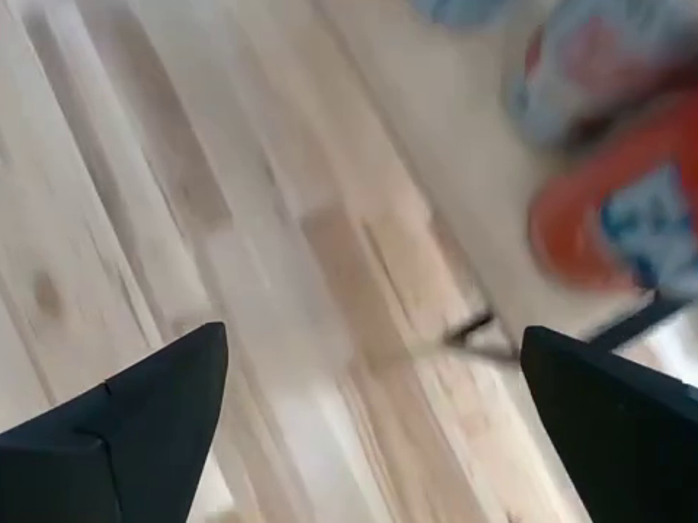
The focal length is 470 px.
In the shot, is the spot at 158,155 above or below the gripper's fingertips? Above.
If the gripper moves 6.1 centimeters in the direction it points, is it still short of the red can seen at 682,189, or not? No.
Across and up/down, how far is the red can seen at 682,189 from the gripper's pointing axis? Right: 8.2 centimeters, up: 3.0 centimeters.
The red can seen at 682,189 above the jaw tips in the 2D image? Yes.
